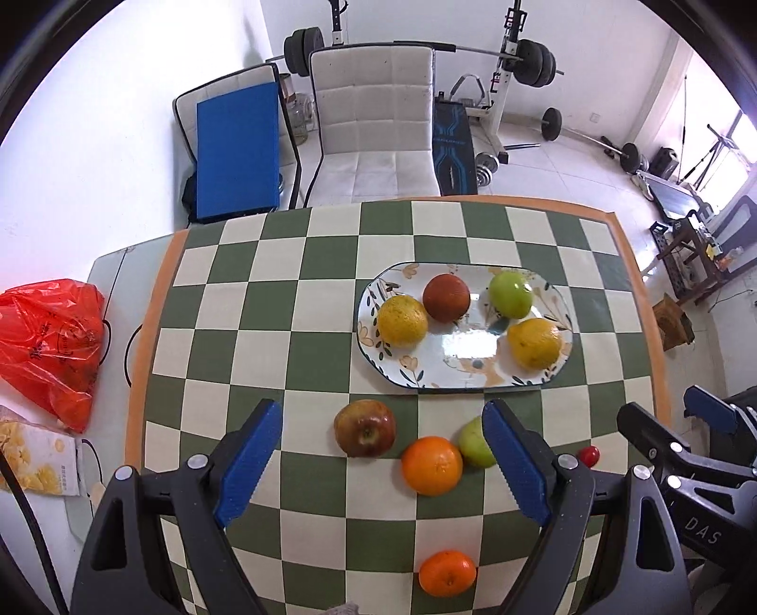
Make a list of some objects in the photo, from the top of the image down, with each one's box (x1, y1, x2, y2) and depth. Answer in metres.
- white chair: [305, 44, 440, 207]; 0.773 m
- white floral oval plate: [356, 263, 572, 392]; 0.338 m
- green apple: [488, 271, 532, 319]; 0.317 m
- reddish brown fruit: [423, 273, 470, 323]; 0.313 m
- yellow fruit: [377, 295, 428, 347]; 0.299 m
- yellow fruit: [507, 318, 562, 369]; 0.284 m
- red apple: [334, 399, 396, 457]; 0.265 m
- green apple: [458, 416, 496, 468]; 0.264 m
- orange fruit: [401, 436, 463, 496]; 0.256 m
- small red fruit: [577, 445, 600, 468]; 0.267 m

